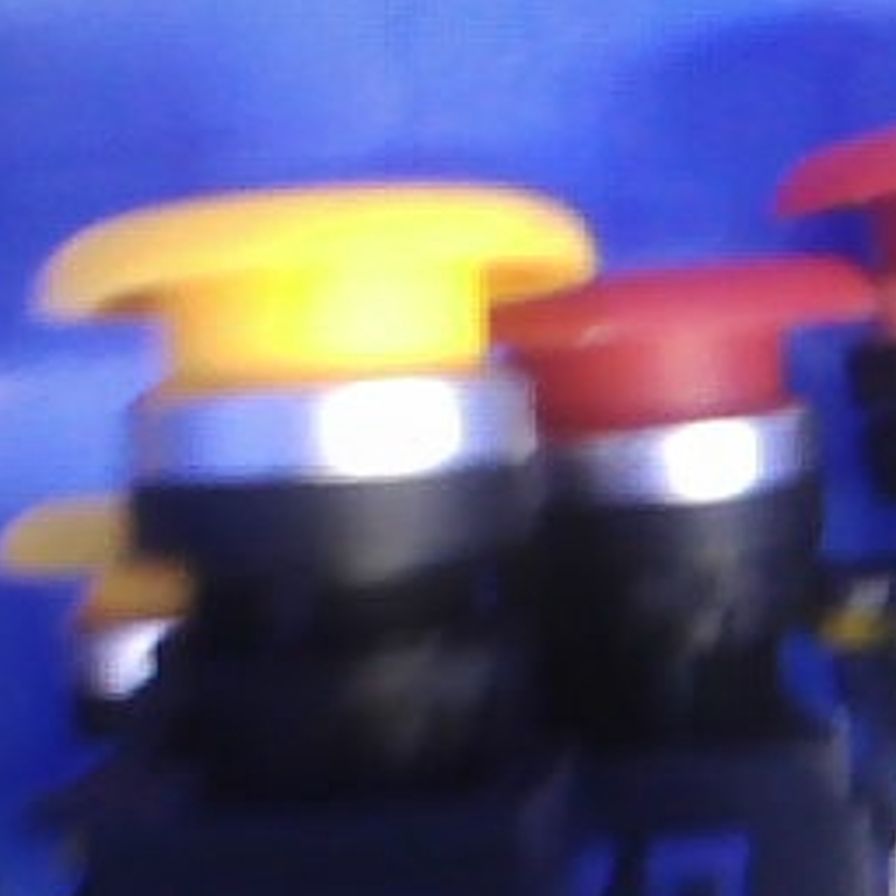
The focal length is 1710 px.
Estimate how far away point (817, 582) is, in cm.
14.5
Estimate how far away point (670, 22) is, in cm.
16.8
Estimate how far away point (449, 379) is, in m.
0.112
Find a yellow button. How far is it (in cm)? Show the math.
Pixel: (302, 281)
Endpoints: (40, 304), (591, 265)
Span in the image = √((591 - 40)² + (304 - 265)²) = 552 px
True span ≈ 3.8 cm
Depth = focal length · true span / span in the image = 1710 · 3.8 / 552 = 11.8 cm
